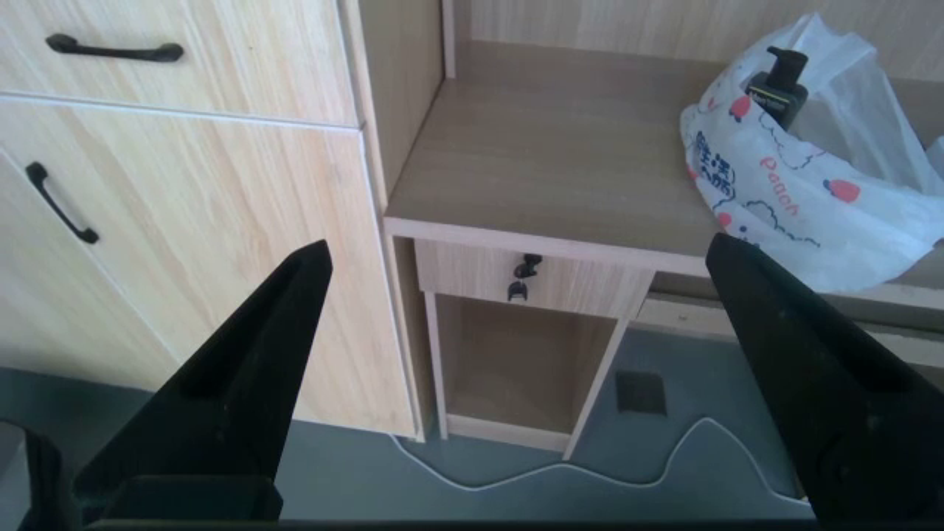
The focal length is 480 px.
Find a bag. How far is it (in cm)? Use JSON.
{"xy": [826, 192], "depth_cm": 44.0}
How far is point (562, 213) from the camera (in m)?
0.538
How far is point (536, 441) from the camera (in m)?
0.994
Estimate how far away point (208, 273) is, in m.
0.652
